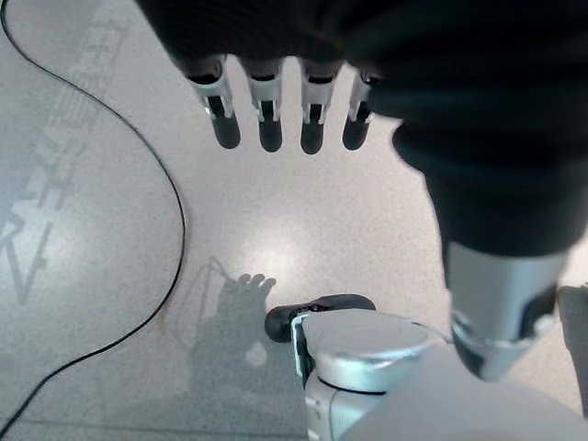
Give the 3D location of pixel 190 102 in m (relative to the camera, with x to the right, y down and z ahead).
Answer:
(-0.229, -0.281, 0.594)

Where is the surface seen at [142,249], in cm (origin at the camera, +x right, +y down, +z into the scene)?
(-27.4, 2.1, 49.7)

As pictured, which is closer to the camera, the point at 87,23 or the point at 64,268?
the point at 64,268

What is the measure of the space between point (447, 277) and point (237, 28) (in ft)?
0.294

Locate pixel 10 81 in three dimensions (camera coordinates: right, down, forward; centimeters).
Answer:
(-57.2, -30.9, 54.9)

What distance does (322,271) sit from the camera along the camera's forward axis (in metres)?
0.533

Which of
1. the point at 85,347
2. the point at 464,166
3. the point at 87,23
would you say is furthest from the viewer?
the point at 87,23

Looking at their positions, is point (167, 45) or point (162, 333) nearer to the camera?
point (167, 45)

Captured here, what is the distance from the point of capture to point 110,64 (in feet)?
1.937

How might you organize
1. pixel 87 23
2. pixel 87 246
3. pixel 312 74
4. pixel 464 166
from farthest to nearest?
pixel 87 23
pixel 87 246
pixel 312 74
pixel 464 166

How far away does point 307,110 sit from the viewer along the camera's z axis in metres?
0.172

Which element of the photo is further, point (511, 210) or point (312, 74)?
point (312, 74)

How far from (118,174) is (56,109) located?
0.613ft

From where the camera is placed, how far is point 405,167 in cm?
63.2

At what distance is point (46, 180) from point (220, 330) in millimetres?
412

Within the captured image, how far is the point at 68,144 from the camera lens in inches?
20.93

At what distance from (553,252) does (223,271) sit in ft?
1.592

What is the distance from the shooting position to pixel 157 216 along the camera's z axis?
20.32 inches

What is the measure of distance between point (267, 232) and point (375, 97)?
480 mm

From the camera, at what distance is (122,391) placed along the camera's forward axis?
435 mm

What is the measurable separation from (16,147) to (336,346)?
675 mm

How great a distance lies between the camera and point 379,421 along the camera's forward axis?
14.4cm

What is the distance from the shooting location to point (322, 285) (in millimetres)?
526
